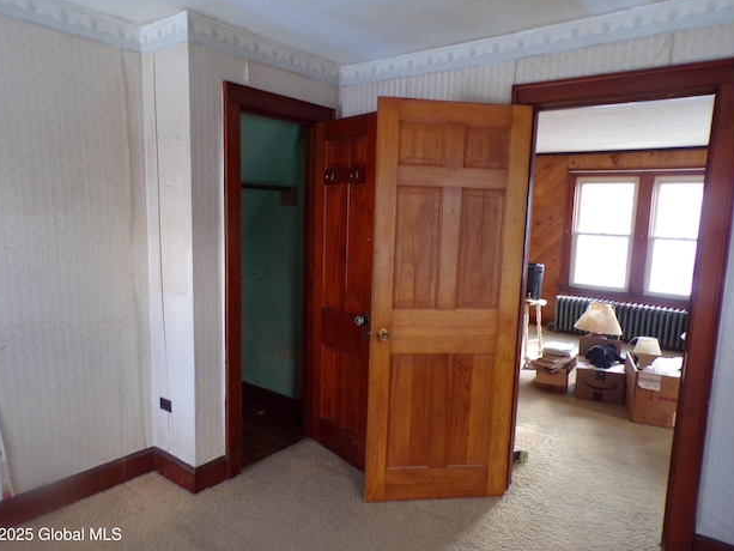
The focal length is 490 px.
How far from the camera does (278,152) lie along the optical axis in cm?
330

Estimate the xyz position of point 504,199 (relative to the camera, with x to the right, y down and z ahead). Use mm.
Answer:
(682, -377, 2404)

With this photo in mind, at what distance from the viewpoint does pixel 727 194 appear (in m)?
1.96

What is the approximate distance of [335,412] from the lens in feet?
9.99

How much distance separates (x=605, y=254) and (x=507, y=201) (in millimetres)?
4596

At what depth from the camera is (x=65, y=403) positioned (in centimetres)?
239

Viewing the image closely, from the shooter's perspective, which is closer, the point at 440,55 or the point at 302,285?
the point at 440,55

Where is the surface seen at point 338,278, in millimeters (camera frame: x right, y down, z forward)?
(-172, 18, 2905)

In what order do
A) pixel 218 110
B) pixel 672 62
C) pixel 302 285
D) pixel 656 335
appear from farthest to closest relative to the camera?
pixel 656 335, pixel 302 285, pixel 218 110, pixel 672 62

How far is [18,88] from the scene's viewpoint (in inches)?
82.6

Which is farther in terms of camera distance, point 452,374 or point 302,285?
point 302,285

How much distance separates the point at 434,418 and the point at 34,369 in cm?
194

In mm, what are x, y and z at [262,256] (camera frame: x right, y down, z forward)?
(-789, -141, 3674)

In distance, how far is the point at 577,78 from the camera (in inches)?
89.0

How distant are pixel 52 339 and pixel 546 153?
605 cm

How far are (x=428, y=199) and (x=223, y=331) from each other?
1.28 meters

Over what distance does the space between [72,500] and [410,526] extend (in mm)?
1688

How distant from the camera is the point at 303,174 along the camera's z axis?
3.19 m

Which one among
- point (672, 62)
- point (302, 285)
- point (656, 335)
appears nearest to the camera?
point (672, 62)

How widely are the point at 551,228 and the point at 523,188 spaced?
15.0ft

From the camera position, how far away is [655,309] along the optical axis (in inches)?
225

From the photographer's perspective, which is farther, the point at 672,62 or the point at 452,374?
the point at 452,374

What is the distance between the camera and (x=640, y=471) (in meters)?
2.94
